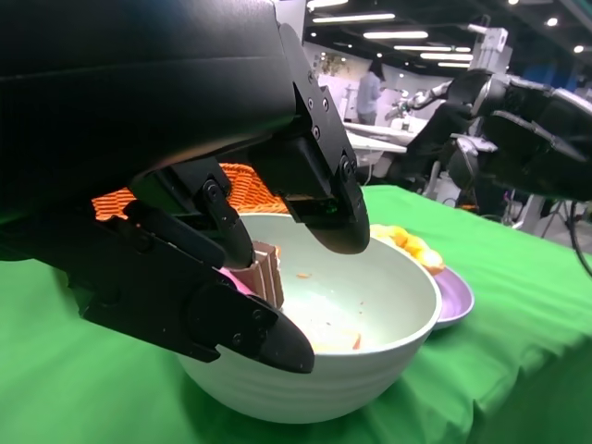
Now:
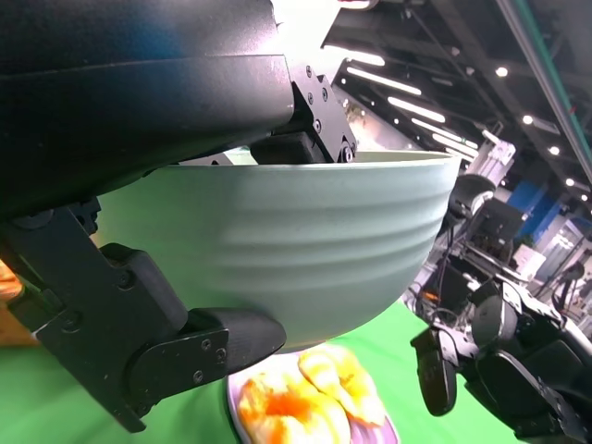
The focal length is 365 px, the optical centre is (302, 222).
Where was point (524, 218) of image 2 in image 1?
hidden
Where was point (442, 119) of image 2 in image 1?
[425, 35]
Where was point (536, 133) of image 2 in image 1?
[526, 11]
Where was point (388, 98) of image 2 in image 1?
[364, 34]
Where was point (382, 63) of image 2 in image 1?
[346, 1]
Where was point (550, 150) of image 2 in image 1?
[548, 23]
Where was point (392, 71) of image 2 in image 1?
[359, 5]
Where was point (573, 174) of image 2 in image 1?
[579, 39]
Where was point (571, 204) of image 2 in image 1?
[587, 73]
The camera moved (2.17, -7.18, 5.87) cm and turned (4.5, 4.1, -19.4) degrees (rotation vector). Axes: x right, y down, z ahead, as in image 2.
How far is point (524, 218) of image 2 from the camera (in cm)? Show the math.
Match in image 1: hidden, so can't triangulate
Estimated depth: about 316.3 cm
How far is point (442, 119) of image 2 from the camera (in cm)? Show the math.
Match in image 1: (425, 35)
Lens distortion: small
Corrected for the turn = (425, 35) rotated by (-4.5, -4.1, 19.4) degrees = (441, 117)
Disparity in y = 117 - 119 = -2 px, too small to triangulate
Estimated depth: about 572.9 cm
